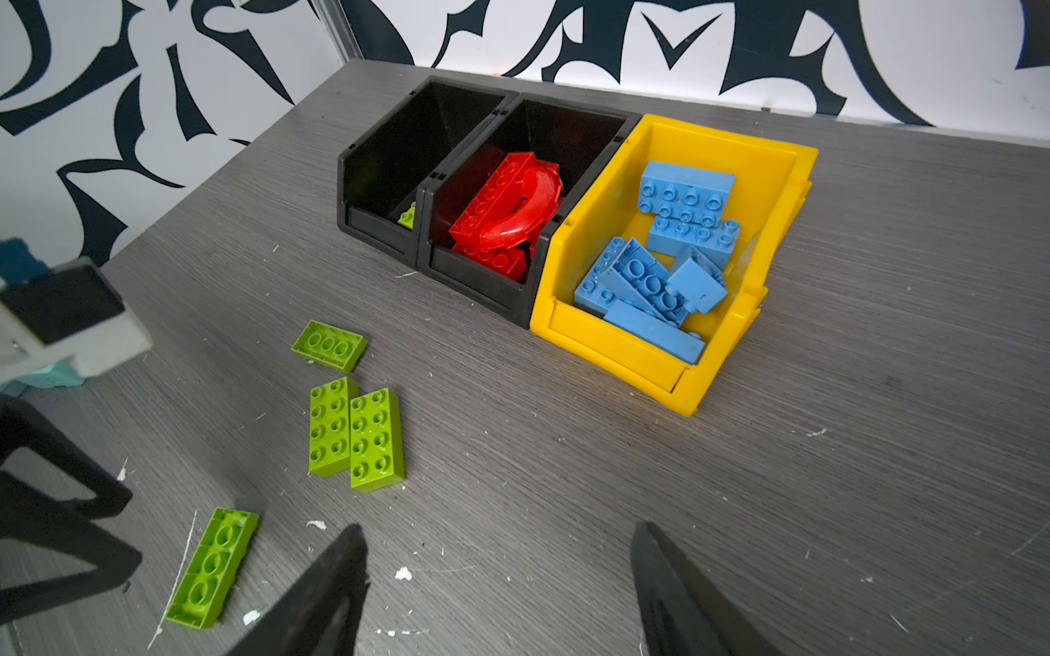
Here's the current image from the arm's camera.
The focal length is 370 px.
> Which object is larger in real-world size, the green brick at (x=194, y=609) or the yellow plastic bin at (x=771, y=167)?
Options: the yellow plastic bin | the green brick
the yellow plastic bin
> Which side is the yellow plastic bin at (x=771, y=167) on compared to the green brick at (x=194, y=609) in the image, right or left?
Options: left | right
right
> Vertically in the image, from the green brick at (x=194, y=609) to the yellow plastic bin at (x=771, y=167): up or down?
Options: up | down
up
> In this photo, would you say the green brick at (x=194, y=609) is down or up from the black tray at (x=574, y=135)?
Options: up | down
down
> When the green brick at (x=194, y=609) is moved to the black tray at (x=574, y=135), does it go right or left in the photo?
Options: right | left
right
